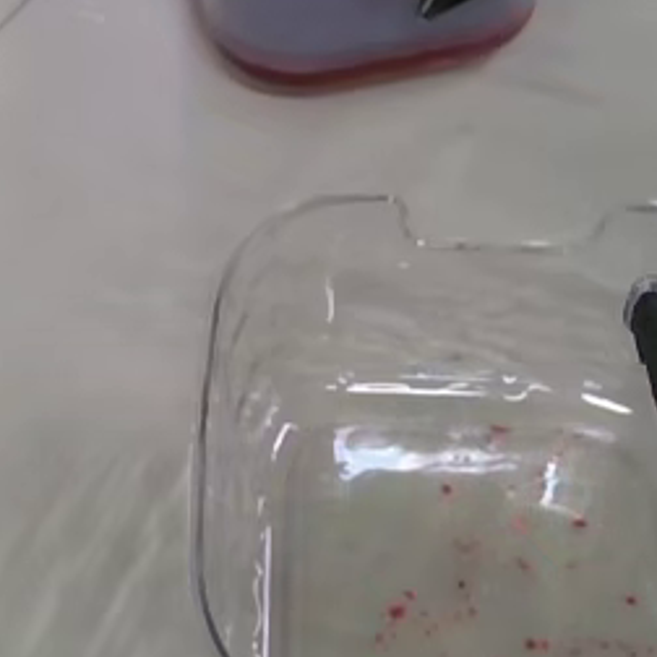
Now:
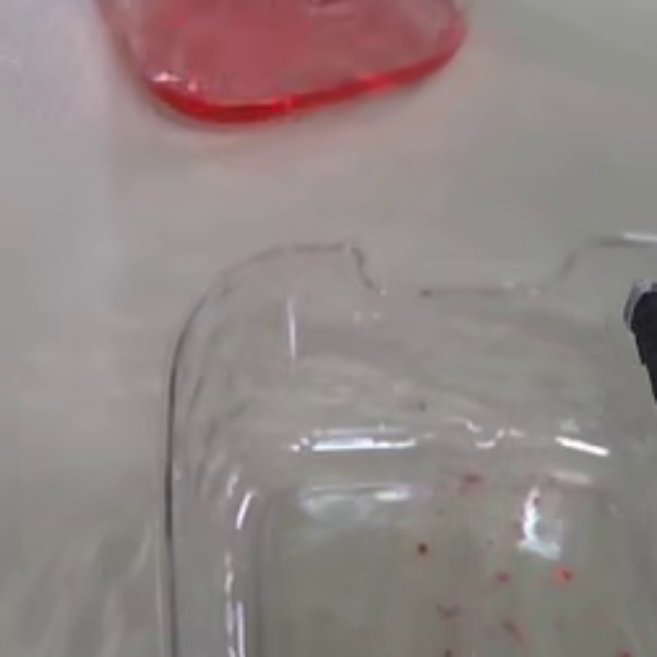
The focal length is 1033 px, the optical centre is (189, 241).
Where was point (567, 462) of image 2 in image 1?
[591, 419]
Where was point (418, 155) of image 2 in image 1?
[477, 125]
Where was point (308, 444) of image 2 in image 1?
[345, 385]
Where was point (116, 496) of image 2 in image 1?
[163, 421]
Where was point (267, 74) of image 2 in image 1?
[334, 40]
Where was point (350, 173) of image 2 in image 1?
[409, 139]
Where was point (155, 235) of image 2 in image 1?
[217, 188]
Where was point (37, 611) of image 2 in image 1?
[84, 516]
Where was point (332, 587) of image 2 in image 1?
[357, 516]
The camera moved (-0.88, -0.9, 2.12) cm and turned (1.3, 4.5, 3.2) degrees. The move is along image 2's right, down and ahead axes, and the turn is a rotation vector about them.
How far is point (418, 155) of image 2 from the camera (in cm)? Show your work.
Match in image 1: (477, 125)
Lens distortion: small
Without the rotation = (477, 125) rotated by (-1.3, -4.5, -3.2) degrees = (385, 137)
Shift in x = 385 - 418 = -33 px
Pixels from centre = 385 - 189 = 196 px
Depth = (focal length · move right - pixels from centre · move ahead) / shift = (1033 · (-0.88) - 196 · 2.12) / (-33) = (-909.04 - 415.52) / (-33) = -1324.56 / (-33) = 40.1 cm
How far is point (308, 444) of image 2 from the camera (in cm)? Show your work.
Match in image 1: (345, 385)
Lens distortion: small
Without the rotation = (345, 385) rotated by (-1.3, -4.5, -3.2) degrees = (272, 401)
Shift in y = 401 - 444 = -43 px
Pixels from centre = 401 - 241 = 160 px
Depth = (focal length · move down - pixels from centre · move ahead) / shift = (1033 · (-0.9) - 160 · 2.12) / (-43) = (-929.7 - 339.2) / (-43) = -1268.9 / (-43) = 29.5 cm
